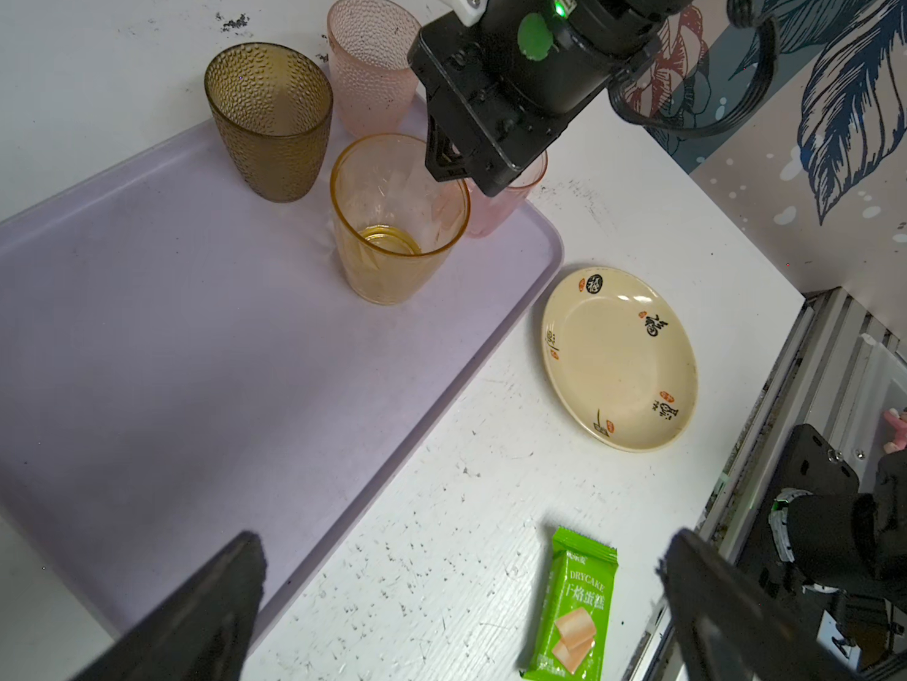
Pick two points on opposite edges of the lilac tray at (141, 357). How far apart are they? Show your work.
True size ≈ 27.3 cm
Edges: (54, 197), (391, 477)
Apparent size = √((391 - 54)² + (477 - 197)²) = 438 px
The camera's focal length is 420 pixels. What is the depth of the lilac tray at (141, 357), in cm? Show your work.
Distance from the camera = focal length × true size / apparent size = 420 × 27.3 / 438 = 26.2 cm
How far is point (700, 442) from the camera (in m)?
0.36
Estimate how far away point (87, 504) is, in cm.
22.2
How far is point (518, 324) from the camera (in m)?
0.35
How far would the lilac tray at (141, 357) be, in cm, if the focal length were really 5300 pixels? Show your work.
Distance from the camera = focal length × true size / apparent size = 5300 × 27.3 / 438 = 330.3 cm
